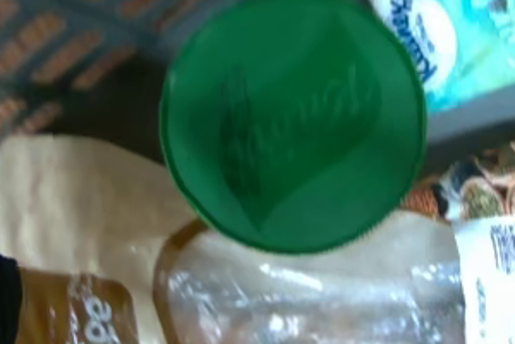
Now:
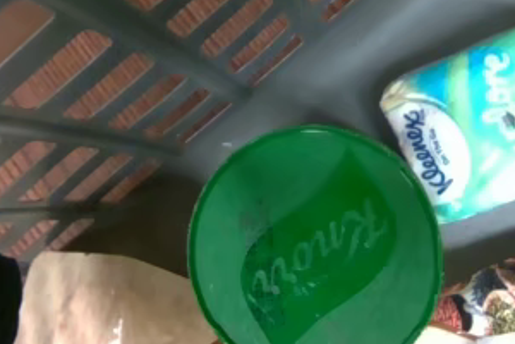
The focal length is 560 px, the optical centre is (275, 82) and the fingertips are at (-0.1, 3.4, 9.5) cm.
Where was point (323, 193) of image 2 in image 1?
[306, 60]
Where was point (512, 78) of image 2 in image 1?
out of view
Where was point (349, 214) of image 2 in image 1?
[332, 82]
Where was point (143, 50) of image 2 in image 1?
out of view
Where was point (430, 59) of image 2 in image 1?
out of view
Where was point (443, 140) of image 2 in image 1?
[430, 26]
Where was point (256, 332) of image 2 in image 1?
[230, 201]
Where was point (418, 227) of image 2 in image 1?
[403, 95]
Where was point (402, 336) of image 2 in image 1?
[380, 204]
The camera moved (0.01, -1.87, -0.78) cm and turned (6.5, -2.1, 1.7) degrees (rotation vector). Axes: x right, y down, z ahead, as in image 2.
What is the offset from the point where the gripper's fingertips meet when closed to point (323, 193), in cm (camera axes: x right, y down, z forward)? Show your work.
In image 1: (306, 60)
Lens distortion: small
Corrected for the turn = (306, 60) rotated by (-6.5, 2.1, -1.7) degrees = (327, 122)
Parallax in y = 122 − 193 = -71 px
Pixels from centre = 122 − 82 = 40 px
Depth = (focal length × move down − pixels from centre × move ahead) / parallax = (560 × (-1.87) − 40 × (-0.78)) / (-71) = (-1047.2 − (-31.2)) / (-71) = -1016 / (-71) = 14.3 cm
Right of the camera = (x − centre x) × depth / focal length = (323 − 275) × 14.3 / 560 = 1.2 cm
Down from the camera = (y − centre y) × depth / focal length = (193 − 82) × 14.3 / 560 = 2.8 cm
Offset = (right, down, depth) − fingertips = (1.2, 2.8, 14.3) − (-0.1, 3.4, 9.5) = (1.3, -0.6, 4.8) cm
Would closing now pinch that exact spot? no
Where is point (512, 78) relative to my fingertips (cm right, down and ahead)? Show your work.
In image 1: out of view, so can't triangulate
Depth ≈ 17.6 cm
Right of the camera = (x − centre x) × depth / focal length = (512 − 275) × 17.6 / 560 = 7.4 cm
Down from the camera = (y − centre y) × depth / focal length = (78 − 82) × 17.6 / 560 = -0.1 cm
Offset = (right, down, depth) − fingertips = (7.4, -0.1, 17.6) − (-0.1, 3.4, 9.5) = (7.5, -3.5, 8.1) cm
Would closing now pinch that exact spot? no
